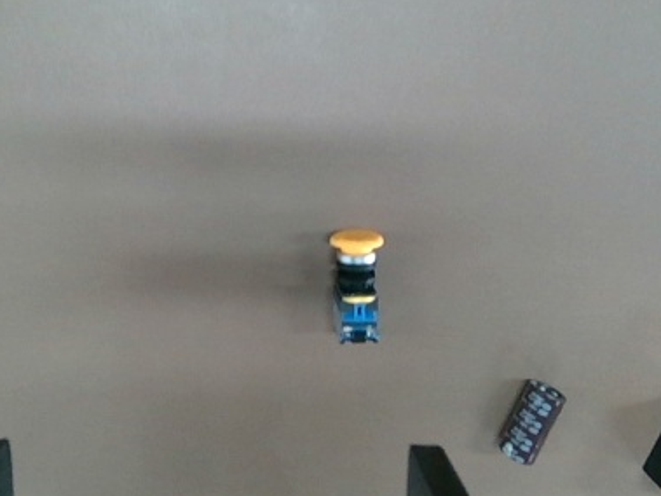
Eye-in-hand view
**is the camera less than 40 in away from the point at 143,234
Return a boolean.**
True

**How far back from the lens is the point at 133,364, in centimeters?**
52.4 cm

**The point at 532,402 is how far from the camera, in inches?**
21.9 in

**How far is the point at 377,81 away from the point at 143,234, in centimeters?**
20.6 cm

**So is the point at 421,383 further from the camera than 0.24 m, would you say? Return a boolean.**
True

